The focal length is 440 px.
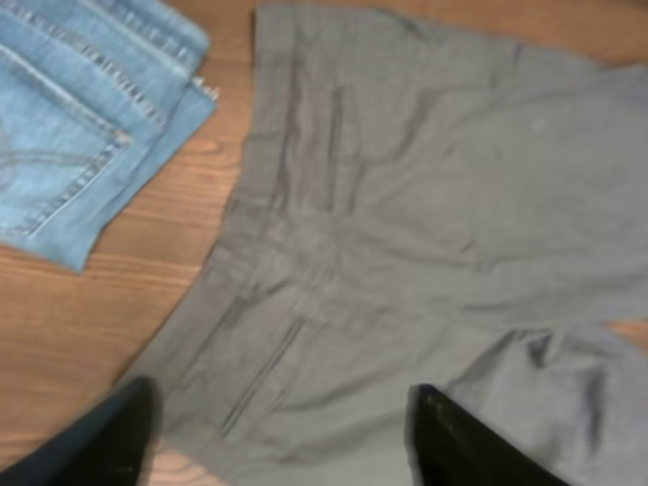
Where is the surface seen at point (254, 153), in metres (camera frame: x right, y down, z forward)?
(-0.069, -0.088, 0.429)

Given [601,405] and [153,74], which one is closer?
[153,74]

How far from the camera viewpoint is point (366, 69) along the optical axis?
1.527ft

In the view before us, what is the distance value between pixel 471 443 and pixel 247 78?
1.404ft

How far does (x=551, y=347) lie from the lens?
475 mm

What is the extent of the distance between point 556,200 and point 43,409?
549 millimetres

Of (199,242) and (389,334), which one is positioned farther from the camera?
(389,334)

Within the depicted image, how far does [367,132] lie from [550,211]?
21.6 cm

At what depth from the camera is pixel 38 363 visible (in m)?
0.365

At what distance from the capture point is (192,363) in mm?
394

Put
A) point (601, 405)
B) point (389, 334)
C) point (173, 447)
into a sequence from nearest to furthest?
point (173, 447) → point (389, 334) → point (601, 405)

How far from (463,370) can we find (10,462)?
0.425 metres

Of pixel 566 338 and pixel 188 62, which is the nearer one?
pixel 188 62

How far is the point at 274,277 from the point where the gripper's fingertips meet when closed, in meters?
0.327

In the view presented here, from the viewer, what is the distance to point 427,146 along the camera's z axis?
1.542ft

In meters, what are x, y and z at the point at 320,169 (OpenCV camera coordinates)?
(-0.004, -0.074, 0.442)

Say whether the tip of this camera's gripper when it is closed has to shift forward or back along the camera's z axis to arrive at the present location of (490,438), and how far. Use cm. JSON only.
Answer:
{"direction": "back", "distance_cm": 2.4}

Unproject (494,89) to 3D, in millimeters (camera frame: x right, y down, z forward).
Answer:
(186, -168, 496)

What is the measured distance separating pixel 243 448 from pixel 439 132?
0.371 meters

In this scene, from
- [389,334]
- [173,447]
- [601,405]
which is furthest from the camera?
[601,405]

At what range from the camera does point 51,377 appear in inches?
14.42

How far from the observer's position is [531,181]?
1.614 feet

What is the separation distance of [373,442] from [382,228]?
206 millimetres

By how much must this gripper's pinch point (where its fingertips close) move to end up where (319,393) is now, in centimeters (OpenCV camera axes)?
(0.4, 10.9, 32.2)

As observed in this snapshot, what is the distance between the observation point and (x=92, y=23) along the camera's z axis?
0.369 metres

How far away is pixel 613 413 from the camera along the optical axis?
481 millimetres

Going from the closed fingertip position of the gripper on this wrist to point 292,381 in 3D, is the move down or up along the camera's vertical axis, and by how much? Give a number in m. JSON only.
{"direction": "down", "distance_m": 0.097}
